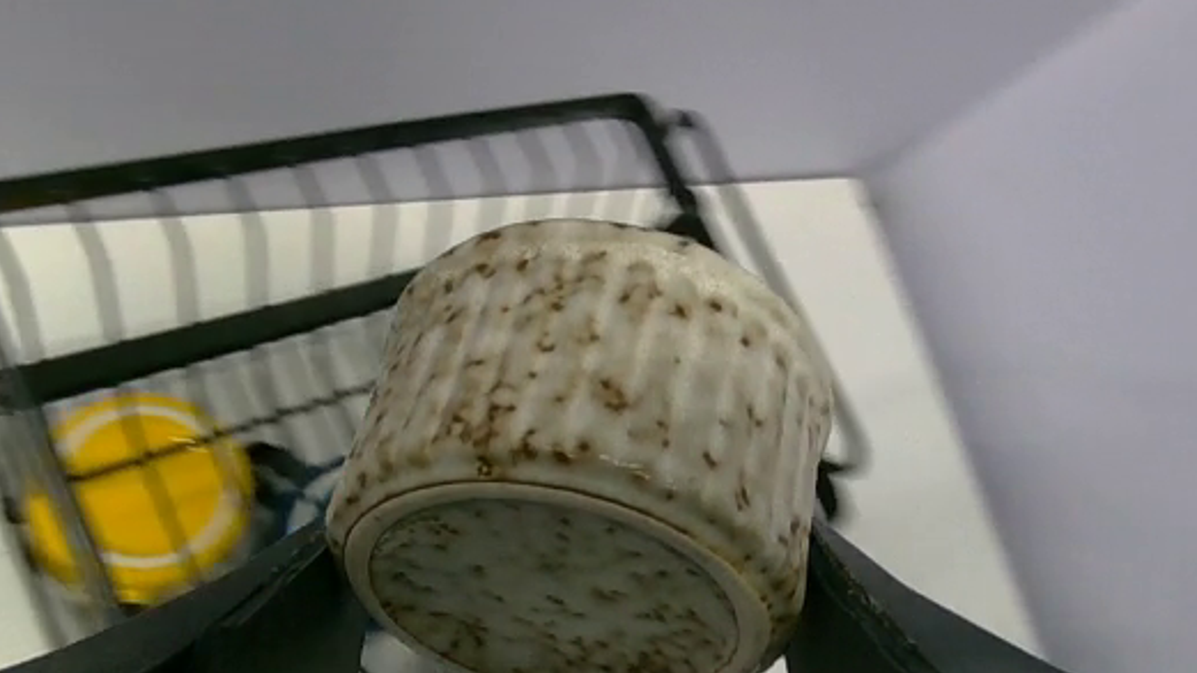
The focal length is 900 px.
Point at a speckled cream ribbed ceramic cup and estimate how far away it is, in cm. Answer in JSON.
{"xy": [568, 508], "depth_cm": 10.2}
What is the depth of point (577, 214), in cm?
67.3
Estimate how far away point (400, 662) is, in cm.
50.5
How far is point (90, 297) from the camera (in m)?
0.482
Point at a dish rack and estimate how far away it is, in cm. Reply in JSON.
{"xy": [228, 279], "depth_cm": 52.1}
